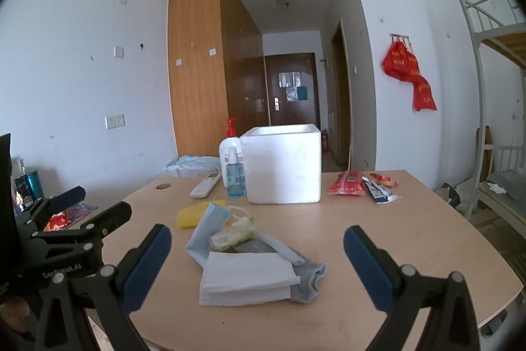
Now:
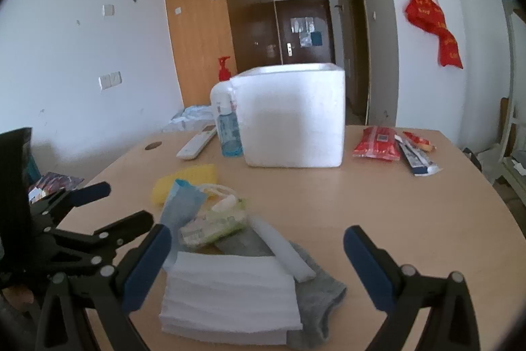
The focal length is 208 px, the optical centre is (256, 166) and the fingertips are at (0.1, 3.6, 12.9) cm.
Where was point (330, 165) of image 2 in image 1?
[311, 200]
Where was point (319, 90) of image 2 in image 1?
[302, 147]
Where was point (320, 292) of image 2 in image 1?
[308, 269]
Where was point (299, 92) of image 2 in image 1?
[289, 148]
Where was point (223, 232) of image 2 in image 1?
[241, 238]
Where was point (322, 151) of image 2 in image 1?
[305, 191]
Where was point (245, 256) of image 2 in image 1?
[257, 253]
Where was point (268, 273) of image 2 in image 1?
[273, 260]
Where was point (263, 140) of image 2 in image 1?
[262, 184]
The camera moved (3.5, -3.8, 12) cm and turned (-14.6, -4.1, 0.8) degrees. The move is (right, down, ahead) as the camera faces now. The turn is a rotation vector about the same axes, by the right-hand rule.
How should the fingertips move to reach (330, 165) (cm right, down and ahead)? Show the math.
Same point in image 1: (311, 200)
Lens distortion: too large to triangulate
Depth ≈ 33.0 cm
Right of the camera ≈ 12.2 cm
Down from the camera ≈ -0.3 cm
From the fingertips = (right, down, depth) - fingertips = (12.2, -0.3, 33.0) - (0.1, 3.6, 12.9) = (12.1, -3.9, 20.1) cm
Would closing now pinch that exact spot? no
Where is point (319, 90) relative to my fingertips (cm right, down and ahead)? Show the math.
Same point in image 1: (302, 147)
Lens distortion: small
With the camera's turn undone = (302, 147) rotated by (14.6, 4.1, -0.8) degrees = (321, 89)
Parallax in x = 321 - 319 = 2 px, too small to triangulate
Depth ≈ 27.0 cm
Right of the camera ≈ 8.8 cm
Down from the camera ≈ -10.8 cm
From the fingertips = (right, down, depth) - fingertips = (8.8, -10.8, 27.0) - (0.1, 3.6, 12.9) = (8.7, -14.4, 14.1) cm
Would closing now pinch that exact spot? no
